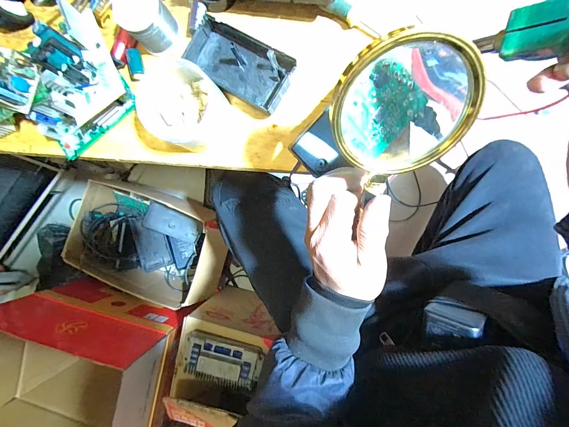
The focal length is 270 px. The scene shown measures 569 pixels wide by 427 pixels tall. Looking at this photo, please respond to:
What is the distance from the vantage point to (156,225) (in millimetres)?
811

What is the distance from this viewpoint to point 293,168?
1.060 feet

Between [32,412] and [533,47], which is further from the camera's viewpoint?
[32,412]

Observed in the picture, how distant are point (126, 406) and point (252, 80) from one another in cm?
62.7

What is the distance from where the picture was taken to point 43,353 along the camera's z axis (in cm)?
74.0

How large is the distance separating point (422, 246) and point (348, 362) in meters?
0.426

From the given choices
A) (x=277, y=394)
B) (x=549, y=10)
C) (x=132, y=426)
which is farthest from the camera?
(x=132, y=426)

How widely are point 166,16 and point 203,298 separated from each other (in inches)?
25.64

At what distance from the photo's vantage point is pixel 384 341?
0.349m

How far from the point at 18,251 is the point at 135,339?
673 mm

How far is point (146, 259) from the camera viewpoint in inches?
31.42

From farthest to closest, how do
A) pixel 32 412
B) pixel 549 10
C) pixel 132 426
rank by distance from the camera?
1. pixel 32 412
2. pixel 132 426
3. pixel 549 10

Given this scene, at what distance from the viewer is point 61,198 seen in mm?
986

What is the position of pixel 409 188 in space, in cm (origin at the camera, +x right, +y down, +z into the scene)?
(37.5, -7.3, 81.9)

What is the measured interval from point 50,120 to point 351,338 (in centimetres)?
45.5

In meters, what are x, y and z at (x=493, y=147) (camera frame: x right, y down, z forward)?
(0.408, -0.129, 0.534)

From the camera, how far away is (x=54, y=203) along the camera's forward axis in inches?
38.17

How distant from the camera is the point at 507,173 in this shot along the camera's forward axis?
489 millimetres

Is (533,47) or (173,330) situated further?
(173,330)

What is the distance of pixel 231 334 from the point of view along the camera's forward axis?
60.6cm

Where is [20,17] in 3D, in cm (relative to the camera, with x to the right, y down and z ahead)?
(-34.2, -25.3, 35.4)

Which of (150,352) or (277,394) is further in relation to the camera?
(150,352)

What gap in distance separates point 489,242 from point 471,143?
0.415 metres
